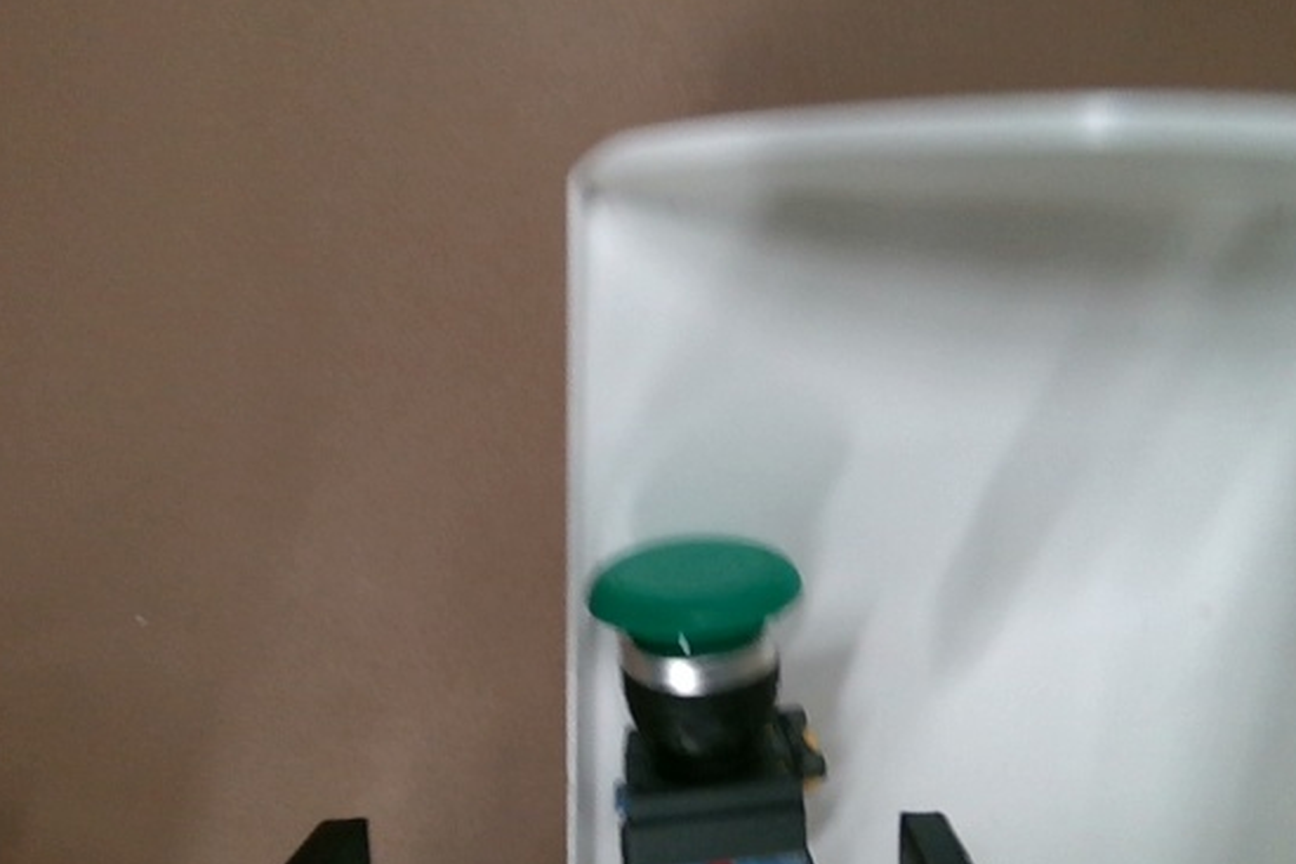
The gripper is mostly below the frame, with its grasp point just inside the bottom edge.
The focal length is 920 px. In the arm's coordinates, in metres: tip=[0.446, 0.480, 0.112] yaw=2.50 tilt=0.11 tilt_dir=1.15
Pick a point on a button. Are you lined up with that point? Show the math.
Button: pixel (696, 738)
Where the gripper would land: (642, 709)
Offset right in the image ~ 0.013 m
Offset up in the image ~ -0.007 m
Image right, in the arm's axes = (cos(yaw), sin(yaw)) = (cos(2.50), sin(2.50)) = (-0.801, 0.598)
Image up, in the arm's axes = (-sin(yaw), cos(yaw)) = (-0.598, -0.801)
Move = offset right * image right + offset up * image up = 0.013 * (-0.801, 0.598) + (-0.007) * (-0.598, -0.801) = (-0.006, 0.013) m
New position = tip + move = (0.446, 0.480) + (-0.006, 0.013) = (0.440, 0.493) m
Length of the move = sqrt((-0.006)**2 + 0.013**2) = 0.014 m
Lined up (within 0.02 m)? 0.014 < 0.02, so yes
